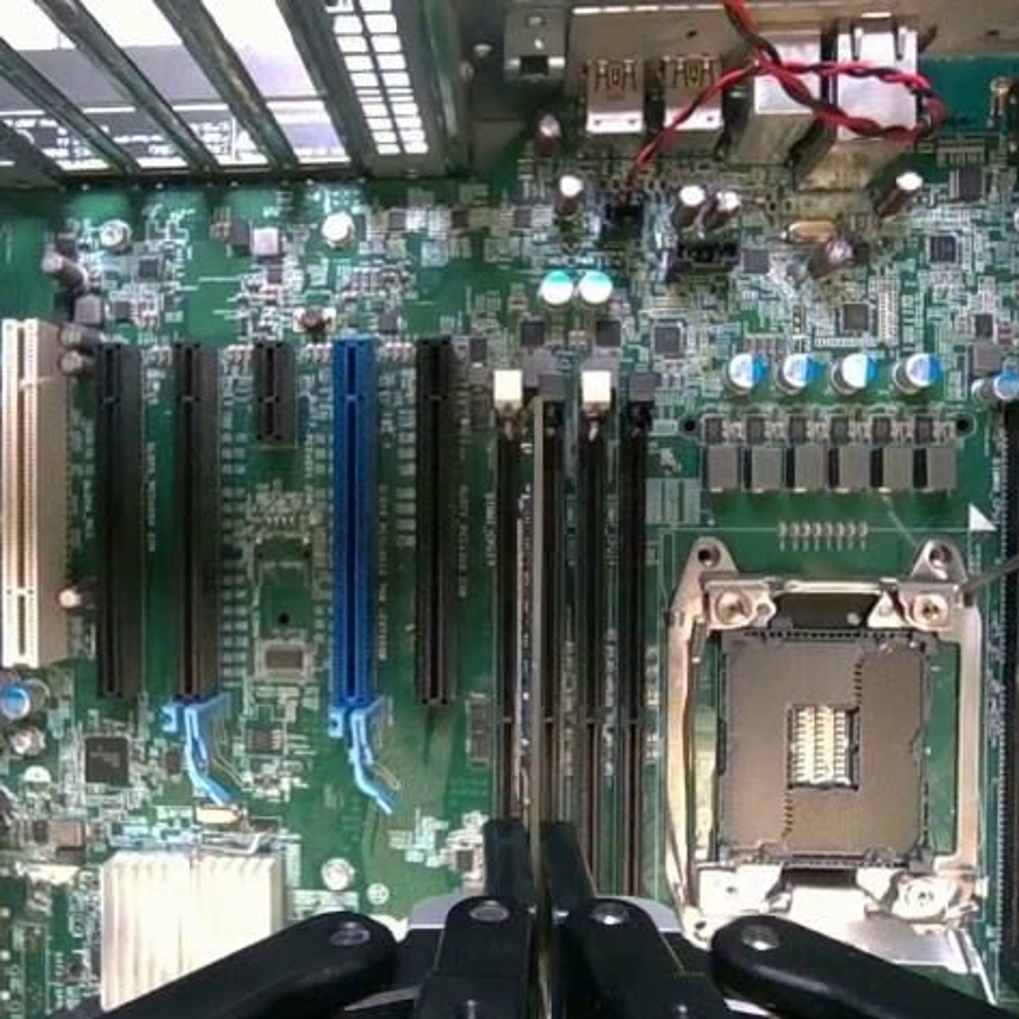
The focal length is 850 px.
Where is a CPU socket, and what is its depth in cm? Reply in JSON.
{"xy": [826, 722], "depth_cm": 20.9}
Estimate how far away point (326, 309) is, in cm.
21.7
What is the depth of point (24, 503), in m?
0.206
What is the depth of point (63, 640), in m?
0.217
